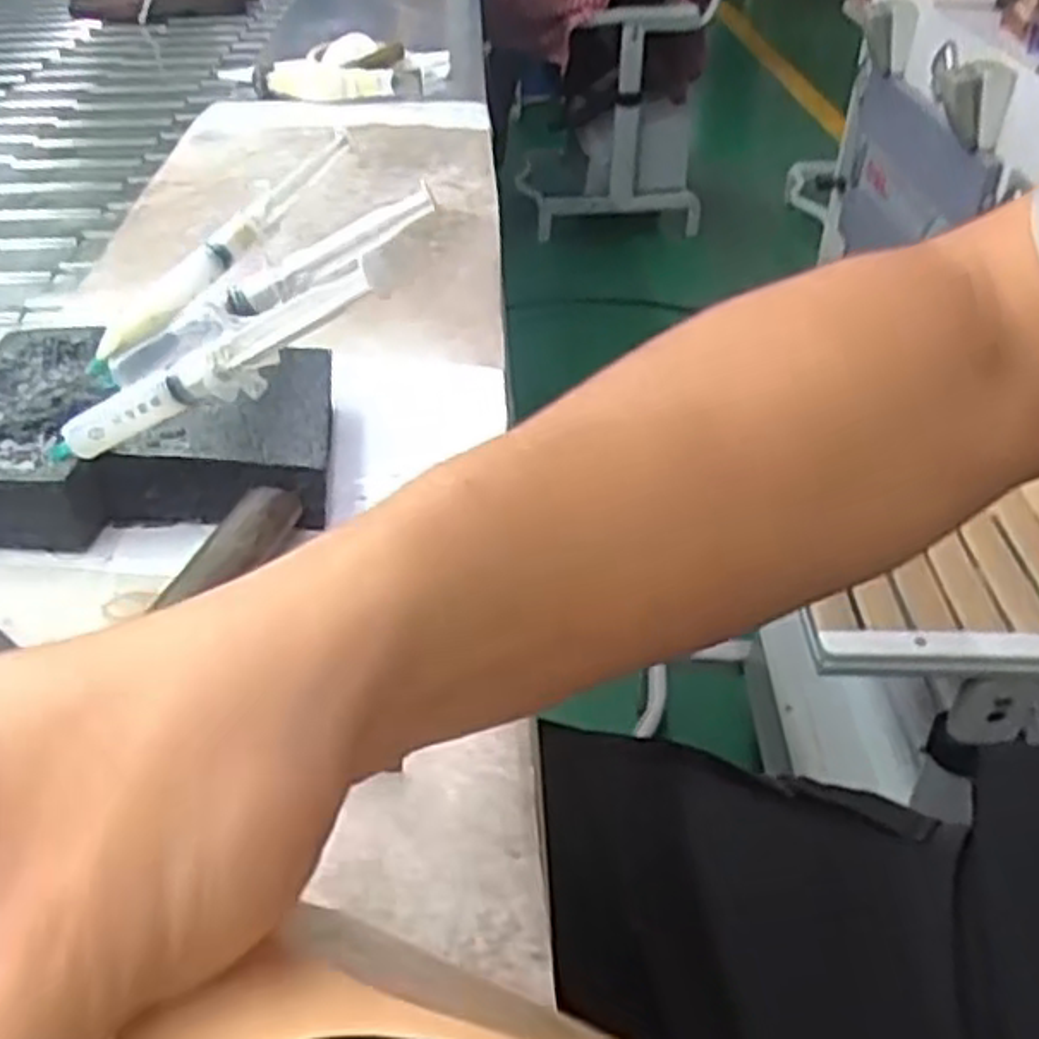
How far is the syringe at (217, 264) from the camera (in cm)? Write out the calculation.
Opposite edges: (90, 368), (348, 134)
True span ~ 16.3 cm
Span in pixels = sqrt((348 - 90)**2 + (368 - 134)**2) = 348 px
Focal length ~ 1020 px
Distance = focal length * true span / span in pixels = 1020 * 16.3 / 348 = 47.8 cm
